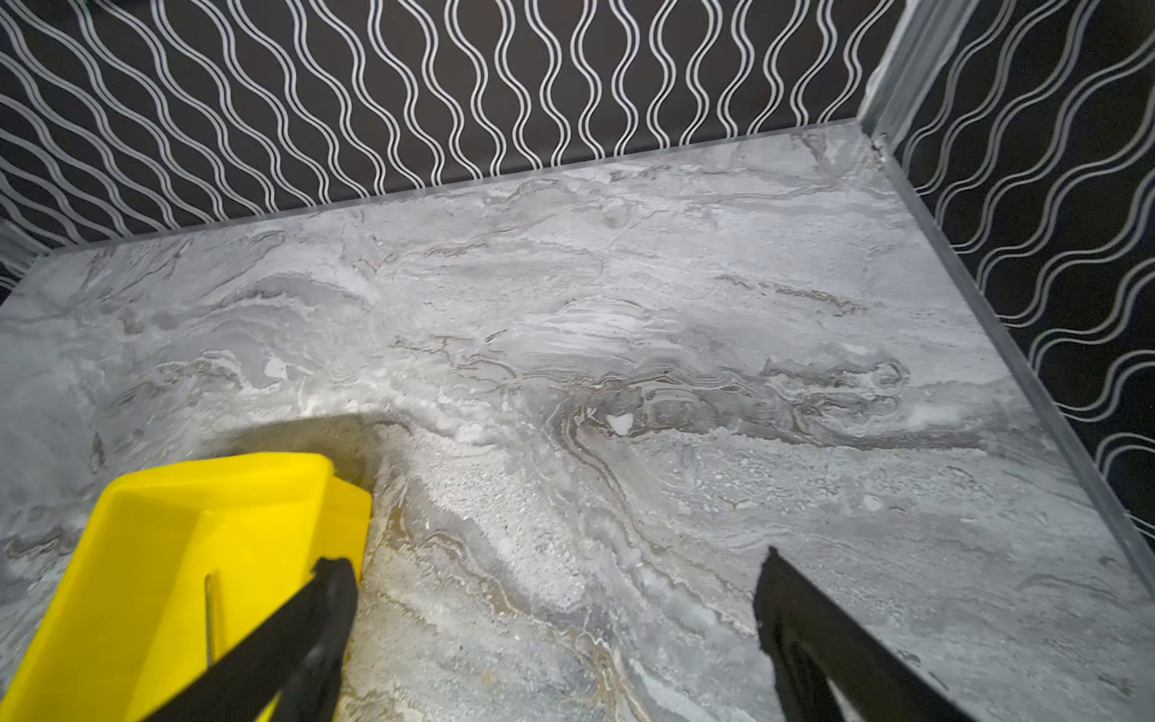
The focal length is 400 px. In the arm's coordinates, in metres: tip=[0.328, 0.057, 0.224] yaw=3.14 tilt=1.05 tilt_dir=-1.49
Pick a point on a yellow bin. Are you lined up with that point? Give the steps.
Yellow bin: at (206, 539)
Where the gripper would land if it went straight down: (610, 621)
Error right in the picture ≈ -0.334 m
Error up in the picture ≈ 0.053 m
Picture right, in the arm's axes = (cos(yaw), sin(yaw)) = (cos(3.14), sin(3.14)) = (-1.000, 0.002)
Picture up, in the arm's axes = (-sin(yaw), cos(yaw)) = (-0.002, -1.000)
Move = error right · picture right + error up · picture up = -0.334 · (-1.000, 0.002) + 0.053 · (-0.002, -1.000) = (0.334, -0.054) m
New position = tip + move = (0.328, 0.057) + (0.334, -0.054) = (0.662, 0.003) m
Distance to move = √(0.334² + (-0.054)²) = 0.338 m
Lined up (within 0.02 m)? 0.338 ≥ 0.02, so no
